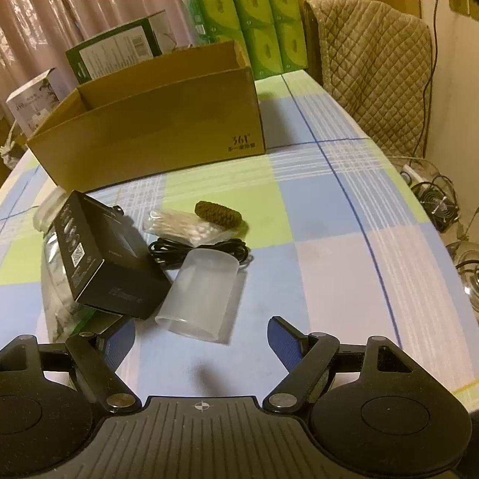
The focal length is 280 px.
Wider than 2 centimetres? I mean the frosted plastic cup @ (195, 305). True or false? true
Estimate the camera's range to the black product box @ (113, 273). Estimated at 20 centimetres.
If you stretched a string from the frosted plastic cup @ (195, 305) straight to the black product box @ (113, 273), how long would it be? They're about 7 centimetres apart.
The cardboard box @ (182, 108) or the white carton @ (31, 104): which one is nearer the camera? The cardboard box.
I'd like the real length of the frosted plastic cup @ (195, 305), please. Probably 8 centimetres.
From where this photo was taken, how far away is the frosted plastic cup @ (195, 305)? 22 centimetres.
